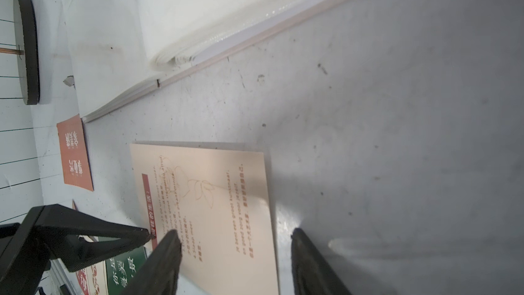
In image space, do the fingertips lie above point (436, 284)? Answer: Yes.
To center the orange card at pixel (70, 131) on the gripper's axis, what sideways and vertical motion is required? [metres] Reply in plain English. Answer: It's 0.258 m to the left and 0.068 m down in the gripper's frame.
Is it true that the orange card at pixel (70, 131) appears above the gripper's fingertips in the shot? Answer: Yes.
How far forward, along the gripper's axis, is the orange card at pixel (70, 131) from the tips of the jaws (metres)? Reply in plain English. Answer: 0.220 m more.
